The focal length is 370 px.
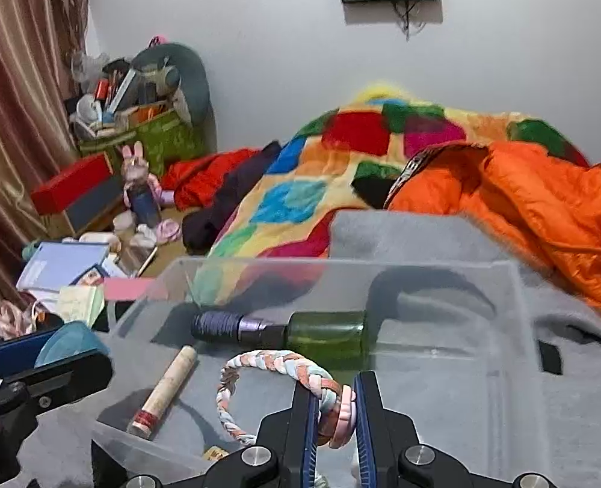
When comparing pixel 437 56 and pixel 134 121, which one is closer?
pixel 437 56

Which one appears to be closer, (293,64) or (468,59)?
(468,59)

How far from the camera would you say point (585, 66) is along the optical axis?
1116 mm

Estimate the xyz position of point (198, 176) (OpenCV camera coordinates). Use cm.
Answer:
(-35.2, -23.7, 124.6)

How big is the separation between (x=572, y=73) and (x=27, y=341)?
1.84 meters

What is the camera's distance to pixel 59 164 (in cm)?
160.7

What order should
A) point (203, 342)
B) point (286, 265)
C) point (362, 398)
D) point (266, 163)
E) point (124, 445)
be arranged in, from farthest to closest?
point (266, 163)
point (203, 342)
point (286, 265)
point (124, 445)
point (362, 398)

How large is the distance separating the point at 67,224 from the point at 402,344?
1156mm

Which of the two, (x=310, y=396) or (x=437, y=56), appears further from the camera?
(x=437, y=56)

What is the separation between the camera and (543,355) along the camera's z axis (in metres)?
0.24

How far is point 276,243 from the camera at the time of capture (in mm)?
604

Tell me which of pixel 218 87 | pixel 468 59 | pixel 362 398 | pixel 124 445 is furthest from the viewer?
pixel 218 87

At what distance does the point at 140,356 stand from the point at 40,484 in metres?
0.14

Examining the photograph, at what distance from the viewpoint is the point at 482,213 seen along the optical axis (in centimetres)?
42.3

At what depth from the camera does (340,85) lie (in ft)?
5.33

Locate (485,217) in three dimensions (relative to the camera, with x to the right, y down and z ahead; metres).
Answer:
(0.225, -0.037, 0.417)

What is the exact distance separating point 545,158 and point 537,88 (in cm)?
121.7

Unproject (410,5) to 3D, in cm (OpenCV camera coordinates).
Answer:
(43.3, -103.2, 129.3)

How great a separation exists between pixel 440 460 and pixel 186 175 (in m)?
1.30

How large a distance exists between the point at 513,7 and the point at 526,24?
89mm

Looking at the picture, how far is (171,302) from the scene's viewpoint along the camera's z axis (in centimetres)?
28.4

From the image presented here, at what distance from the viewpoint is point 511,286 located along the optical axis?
195 mm

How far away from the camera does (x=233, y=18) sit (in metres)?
1.56
